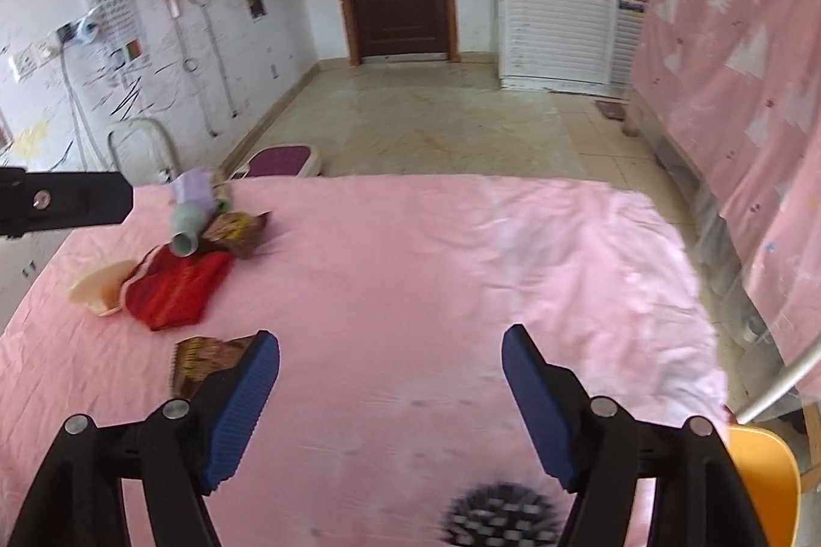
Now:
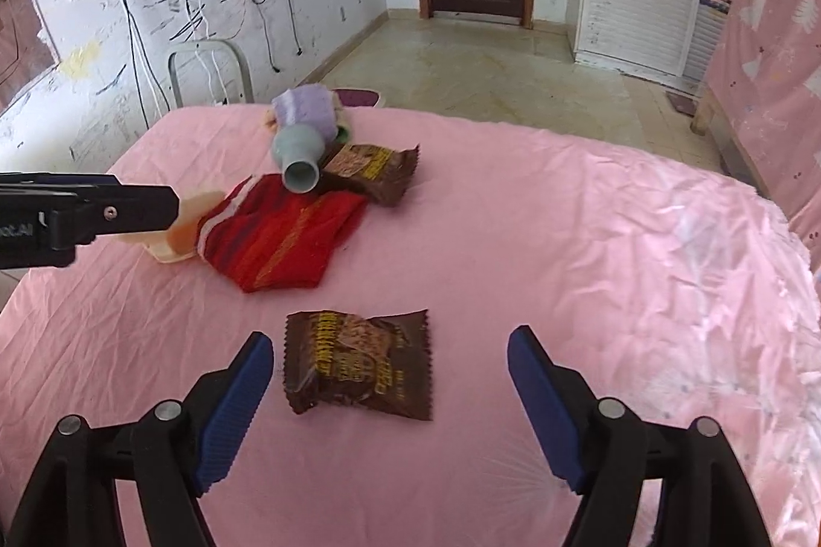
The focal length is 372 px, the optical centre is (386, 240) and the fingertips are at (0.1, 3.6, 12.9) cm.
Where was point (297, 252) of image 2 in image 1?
[182, 299]
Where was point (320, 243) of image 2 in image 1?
[196, 291]
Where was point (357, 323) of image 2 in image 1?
[213, 343]
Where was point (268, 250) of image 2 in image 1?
[164, 300]
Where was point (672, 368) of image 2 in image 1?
[473, 362]
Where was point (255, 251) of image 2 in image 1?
[155, 301]
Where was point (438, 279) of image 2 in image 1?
[280, 308]
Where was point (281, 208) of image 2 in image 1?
[173, 269]
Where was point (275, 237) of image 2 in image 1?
[168, 290]
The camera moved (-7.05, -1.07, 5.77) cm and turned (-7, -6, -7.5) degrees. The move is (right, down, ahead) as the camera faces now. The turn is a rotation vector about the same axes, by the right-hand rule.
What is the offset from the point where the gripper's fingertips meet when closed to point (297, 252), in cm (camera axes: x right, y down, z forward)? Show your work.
In image 1: (182, 299)
Lens distortion: too large to triangulate
Estimated depth ≈ 17.4 cm
Right of the camera = (x − centre x) × depth / focal length = (297 − 386) × 17.4 / 372 = -4.2 cm
Down from the camera = (y − centre y) × depth / focal length = (252 − 240) × 17.4 / 372 = 0.6 cm
Offset = (right, down, depth) − fingertips = (-4.2, 0.6, 17.4) − (0.1, 3.6, 12.9) = (-4.3, -3.0, 4.5) cm
Between the fingers? no
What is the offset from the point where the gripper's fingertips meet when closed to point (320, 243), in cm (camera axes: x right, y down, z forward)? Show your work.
In image 1: (196, 291)
Lens distortion: too large to triangulate
Estimated depth ≈ 17.7 cm
Right of the camera = (x − centre x) × depth / focal length = (320 − 386) × 17.7 / 372 = -3.1 cm
Down from the camera = (y − centre y) × depth / focal length = (243 − 240) × 17.7 / 372 = 0.1 cm
Offset = (right, down, depth) − fingertips = (-3.1, 0.1, 17.7) − (0.1, 3.6, 12.9) = (-3.2, -3.5, 4.8) cm
Between the fingers? no
